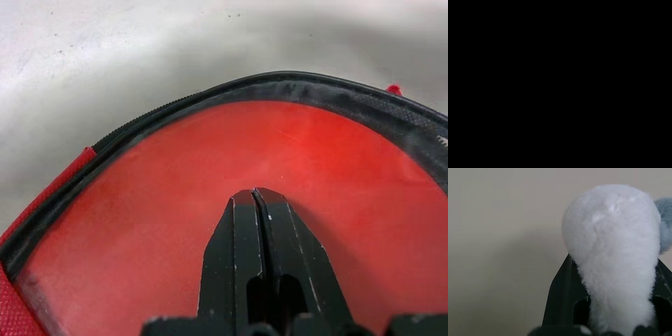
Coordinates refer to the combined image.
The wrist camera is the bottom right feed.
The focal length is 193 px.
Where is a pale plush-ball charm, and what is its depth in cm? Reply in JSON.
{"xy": [614, 233], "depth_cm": 6.3}
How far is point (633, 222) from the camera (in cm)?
6.5
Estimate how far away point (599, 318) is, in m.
0.06
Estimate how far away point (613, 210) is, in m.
0.07
